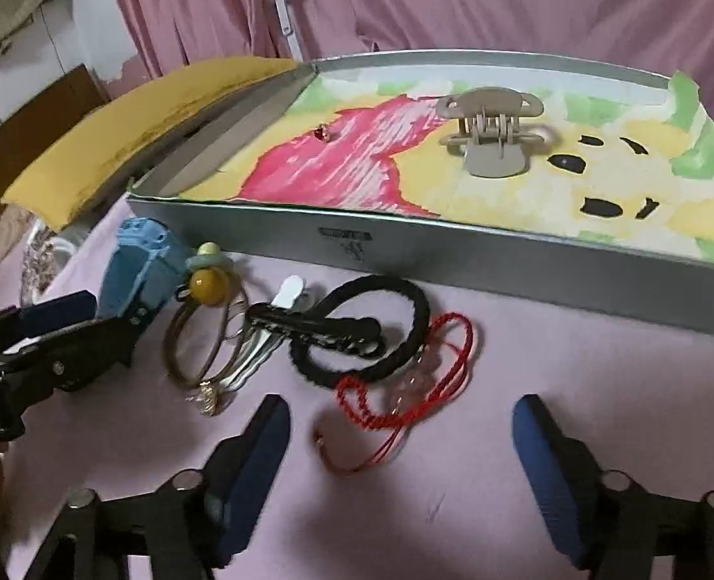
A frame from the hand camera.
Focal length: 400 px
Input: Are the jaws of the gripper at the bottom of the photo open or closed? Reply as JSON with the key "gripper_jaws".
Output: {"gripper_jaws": "open"}
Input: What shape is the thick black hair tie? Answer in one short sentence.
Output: It is a rounded loop, like a ring.
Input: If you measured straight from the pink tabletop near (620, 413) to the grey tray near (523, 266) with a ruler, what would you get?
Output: 2.4 inches
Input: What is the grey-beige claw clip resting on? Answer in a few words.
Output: The painted surface of the tray
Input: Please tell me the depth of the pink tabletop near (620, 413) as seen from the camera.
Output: 4.2 inches
